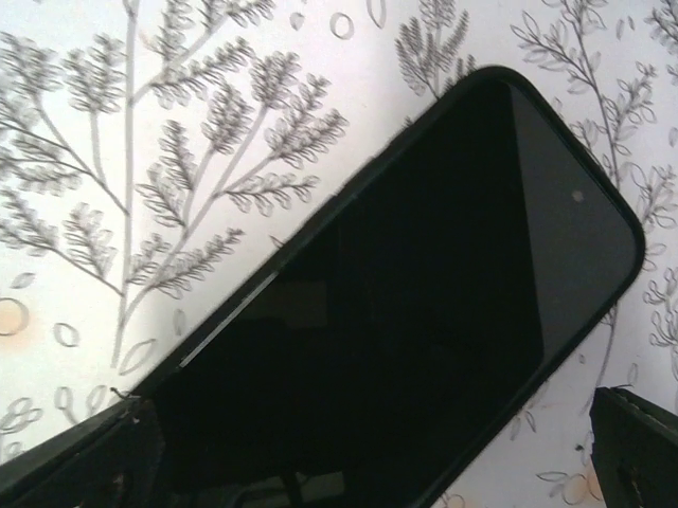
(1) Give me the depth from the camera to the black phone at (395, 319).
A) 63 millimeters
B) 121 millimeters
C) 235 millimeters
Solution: B
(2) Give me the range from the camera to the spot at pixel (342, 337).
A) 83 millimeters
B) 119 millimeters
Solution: B
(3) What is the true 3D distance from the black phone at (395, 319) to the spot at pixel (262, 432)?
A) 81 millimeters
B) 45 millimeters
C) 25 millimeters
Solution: B
